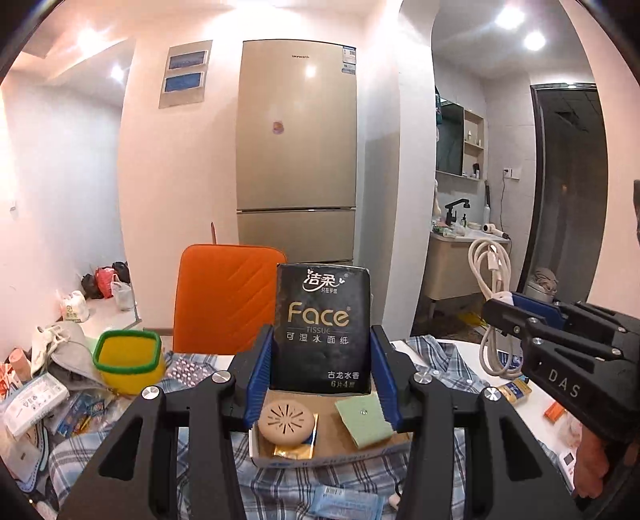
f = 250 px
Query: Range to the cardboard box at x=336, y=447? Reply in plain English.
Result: Estimated at 29.1 cm.
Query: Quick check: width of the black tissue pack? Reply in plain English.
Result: 4.1 cm, roughly.
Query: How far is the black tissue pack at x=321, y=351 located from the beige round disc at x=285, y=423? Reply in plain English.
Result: Just about 27.5 cm.
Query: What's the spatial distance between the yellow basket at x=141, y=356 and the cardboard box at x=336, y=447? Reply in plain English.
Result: Straight line: 38.8 cm.
